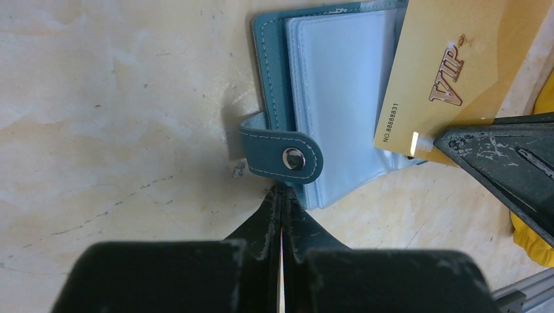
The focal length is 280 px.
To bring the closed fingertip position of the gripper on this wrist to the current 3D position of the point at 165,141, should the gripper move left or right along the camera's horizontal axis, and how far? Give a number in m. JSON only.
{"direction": "left", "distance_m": 0.049}

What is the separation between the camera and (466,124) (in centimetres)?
14.8

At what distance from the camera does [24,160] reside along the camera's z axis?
0.098m

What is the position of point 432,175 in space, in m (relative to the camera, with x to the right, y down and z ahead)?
(0.117, 0.014, 0.218)

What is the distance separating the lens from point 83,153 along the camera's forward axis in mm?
106

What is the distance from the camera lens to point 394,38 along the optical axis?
14.9 cm

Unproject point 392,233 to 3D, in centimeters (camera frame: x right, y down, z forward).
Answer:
(8.6, 5.9, 21.6)

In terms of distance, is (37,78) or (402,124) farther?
(402,124)

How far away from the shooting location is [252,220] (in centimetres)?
9.9

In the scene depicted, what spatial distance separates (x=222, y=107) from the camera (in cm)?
12.5

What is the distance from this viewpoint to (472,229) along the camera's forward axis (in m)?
0.279

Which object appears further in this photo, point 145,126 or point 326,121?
point 326,121

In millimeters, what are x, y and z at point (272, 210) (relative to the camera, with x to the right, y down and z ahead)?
(-3, 21, 111)

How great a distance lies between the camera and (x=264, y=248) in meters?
0.074

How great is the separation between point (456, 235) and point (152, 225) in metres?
0.270

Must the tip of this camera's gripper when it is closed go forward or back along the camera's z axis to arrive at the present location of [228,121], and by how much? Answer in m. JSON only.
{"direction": "back", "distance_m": 0.021}

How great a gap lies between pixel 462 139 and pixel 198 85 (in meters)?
0.134

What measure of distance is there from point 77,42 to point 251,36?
0.064m

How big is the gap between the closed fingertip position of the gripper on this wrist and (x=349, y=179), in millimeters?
40

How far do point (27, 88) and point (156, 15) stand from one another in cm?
4.9

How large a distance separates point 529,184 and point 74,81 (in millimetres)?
204

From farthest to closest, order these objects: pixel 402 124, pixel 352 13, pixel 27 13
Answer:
1. pixel 402 124
2. pixel 352 13
3. pixel 27 13

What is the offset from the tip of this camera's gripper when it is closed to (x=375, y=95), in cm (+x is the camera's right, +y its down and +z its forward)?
(5.1, -5.3, 0.4)

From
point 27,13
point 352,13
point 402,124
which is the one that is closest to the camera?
point 27,13

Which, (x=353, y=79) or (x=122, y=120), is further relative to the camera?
(x=353, y=79)

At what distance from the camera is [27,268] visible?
0.108 meters
